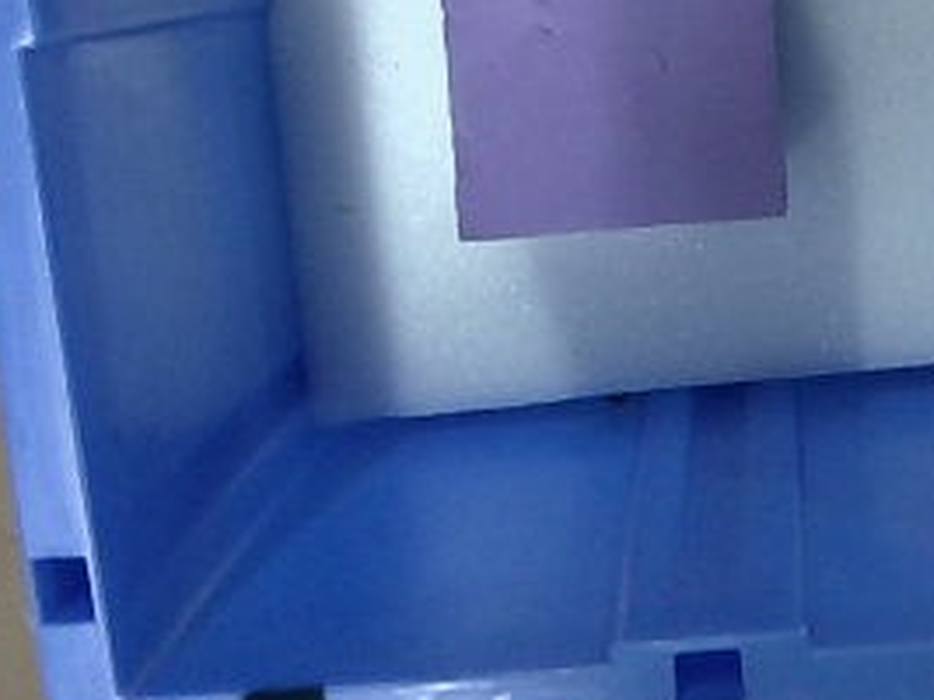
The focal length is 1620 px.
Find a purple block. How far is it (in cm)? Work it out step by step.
Position in the image: (613, 64)
Endpoints: (449, 61), (774, 44)
Size in pixels = √((774 - 449)² + (61 - 44)²) = 325 px
Actual size ≈ 5.5 cm
Depth = focal length · actual size / size in pixels = 1620 · 5.5 / 325 = 27.4 cm
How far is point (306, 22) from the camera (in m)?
0.33
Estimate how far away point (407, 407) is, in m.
0.34
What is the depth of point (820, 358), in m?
0.34
